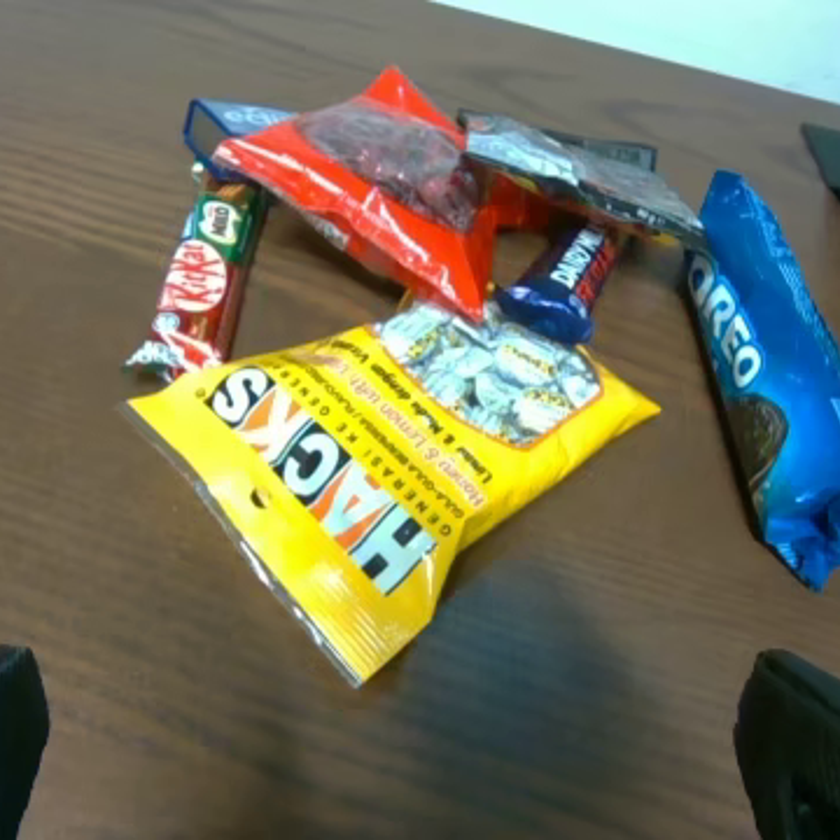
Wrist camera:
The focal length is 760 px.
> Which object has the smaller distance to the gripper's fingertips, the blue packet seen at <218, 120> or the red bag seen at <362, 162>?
red bag
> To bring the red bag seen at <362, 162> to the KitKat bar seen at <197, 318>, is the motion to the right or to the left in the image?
left
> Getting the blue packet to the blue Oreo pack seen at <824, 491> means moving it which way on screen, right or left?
right
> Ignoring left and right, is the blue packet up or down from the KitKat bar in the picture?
up
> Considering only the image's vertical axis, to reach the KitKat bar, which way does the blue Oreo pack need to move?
up
